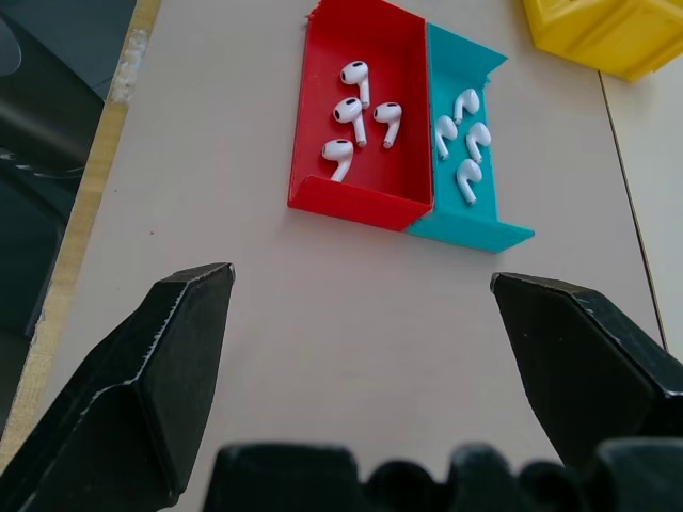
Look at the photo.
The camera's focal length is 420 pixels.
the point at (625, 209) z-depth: 349 mm
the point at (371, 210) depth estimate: 232 mm
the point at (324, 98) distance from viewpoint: 266 mm
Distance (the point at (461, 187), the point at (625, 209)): 174 mm
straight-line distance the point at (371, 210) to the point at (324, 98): 86 mm
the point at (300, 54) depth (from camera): 274 mm
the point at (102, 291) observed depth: 183 mm
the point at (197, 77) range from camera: 239 mm
